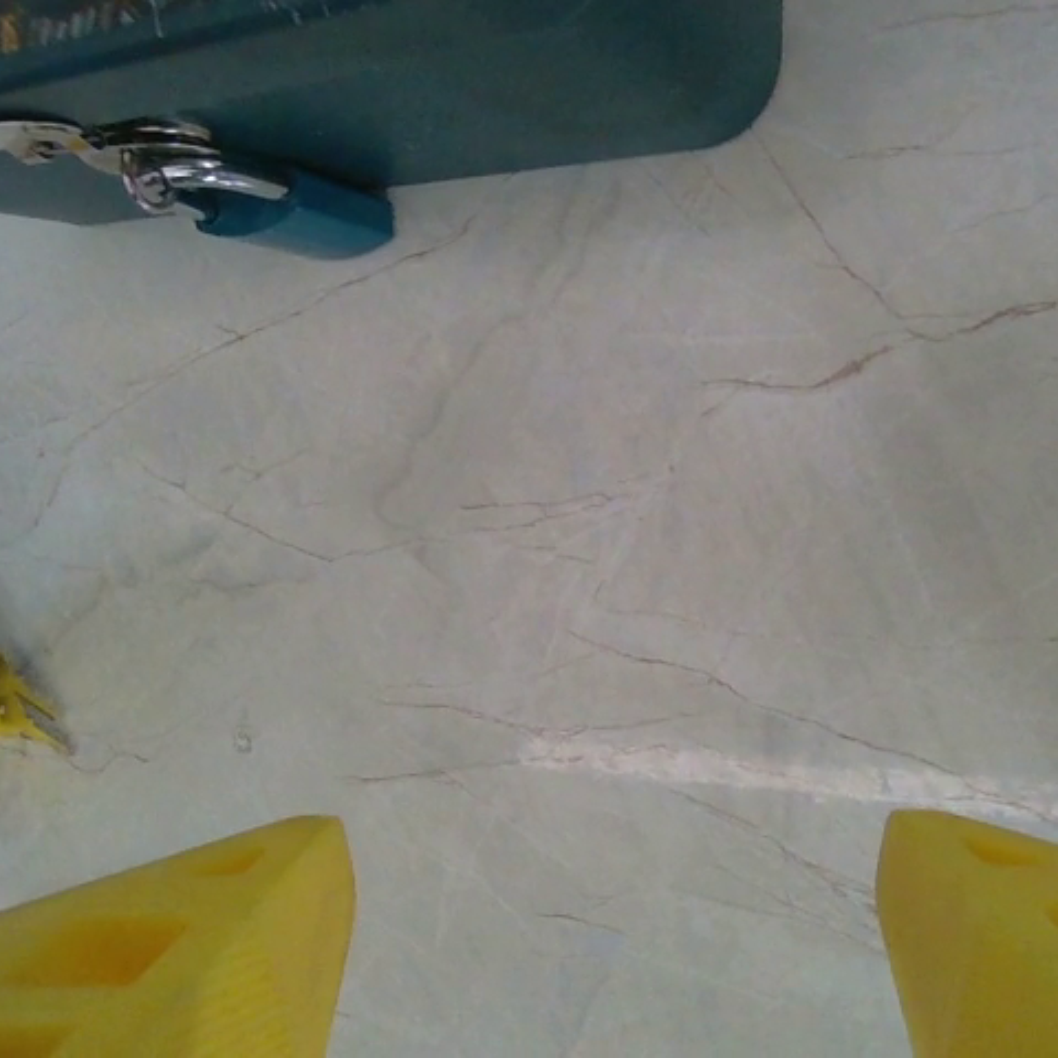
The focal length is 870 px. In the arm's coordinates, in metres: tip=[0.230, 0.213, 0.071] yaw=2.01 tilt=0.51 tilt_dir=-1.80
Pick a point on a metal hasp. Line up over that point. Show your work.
Metal hasp: at (3, 139)
Going straight down, the gripper lands at: (756, 686)
Offset right in the image ≈ -0.081 m
Offset up in the image ≈ 0.082 m
Image right, in the arm's axes = (cos(yaw), sin(yaw)) = (cos(2.01), sin(2.01)) = (-0.425, 0.905)
Image up, in the arm's axes = (-sin(yaw), cos(yaw)) = (-0.905, -0.425)
Move = offset right · image right + offset up · image up = -0.081 · (-0.425, 0.905) + 0.082 · (-0.905, -0.425) = (-0.040, -0.108) m
New position = tip + move = (0.230, 0.213) + (-0.040, -0.108) = (0.190, 0.105) m
Distance to move = √((-0.040)² + (-0.108)²) = 0.115 m
Lined up before moving (within 0.02 m)? 0.115 ≥ 0.02, so no
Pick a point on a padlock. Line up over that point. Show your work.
Padlock: at (267, 210)
Going straight down, the gripper lands at: (756, 686)
Offset right in the image ≈ -0.076 m
Offset up in the image ≈ 0.081 m
Image right, in the arm's axes = (cos(yaw), sin(yaw)) = (cos(2.01), sin(2.01)) = (-0.425, 0.905)
Image up, in the arm's axes = (-sin(yaw), cos(yaw)) = (-0.905, -0.425)
Move = offset right · image right + offset up · image up = -0.076 · (-0.425, 0.905) + 0.081 · (-0.905, -0.425) = (-0.041, -0.103) m
New position = tip + move = (0.230, 0.213) + (-0.041, -0.103) = (0.189, 0.110) m
Distance to move = √((-0.041)² + (-0.103)²) = 0.111 m
Lined up before moving (within 0.02 m)? 0.111 ≥ 0.02, so no
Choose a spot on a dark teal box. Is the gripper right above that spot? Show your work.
Dark teal box: at (521, 78)
Going straight down, the gripper lands at: (756, 686)
Offset right in the image ≈ -0.017 m
Offset up in the image ≈ 0.086 m
Image right, in the arm's axes = (cos(yaw), sin(yaw)) = (cos(2.01), sin(2.01)) = (-0.425, 0.905)
Image up, in the arm's axes = (-sin(yaw), cos(yaw)) = (-0.905, -0.425)
Move = offset right · image right + offset up · image up = -0.017 · (-0.425, 0.905) + 0.086 · (-0.905, -0.425) = (-0.071, -0.052) m
New position = tip + move = (0.230, 0.213) + (-0.071, -0.052) = (0.159, 0.161) m
Distance to move = √((-0.071)² + (-0.052)²) = 0.088 m
Lined up (within 0.02 m)? 0.088 ≥ 0.02, so no
